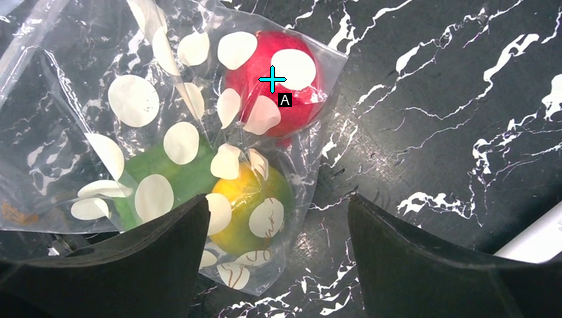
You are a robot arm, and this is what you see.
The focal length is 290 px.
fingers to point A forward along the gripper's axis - 0.074 m
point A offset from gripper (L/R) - 0.003 m to the left
